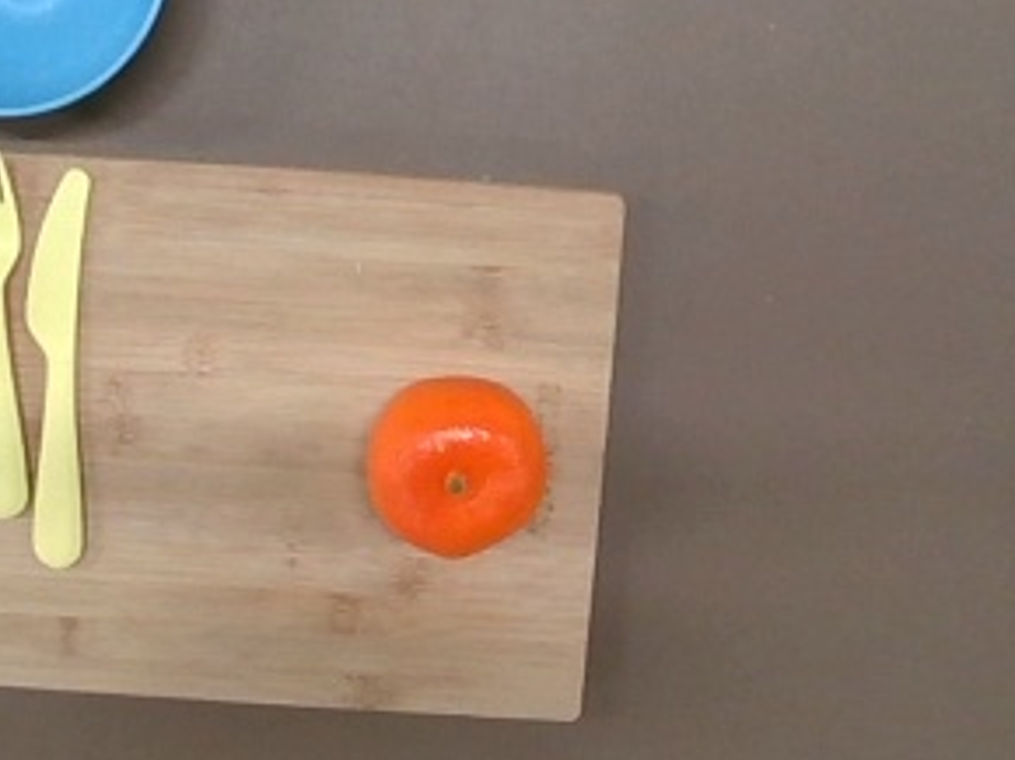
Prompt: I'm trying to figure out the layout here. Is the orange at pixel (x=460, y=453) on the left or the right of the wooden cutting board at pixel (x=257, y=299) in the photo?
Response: right

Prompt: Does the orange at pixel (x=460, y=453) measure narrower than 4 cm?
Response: nope

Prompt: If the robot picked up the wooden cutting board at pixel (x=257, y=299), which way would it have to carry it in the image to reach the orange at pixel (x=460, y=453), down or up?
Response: down

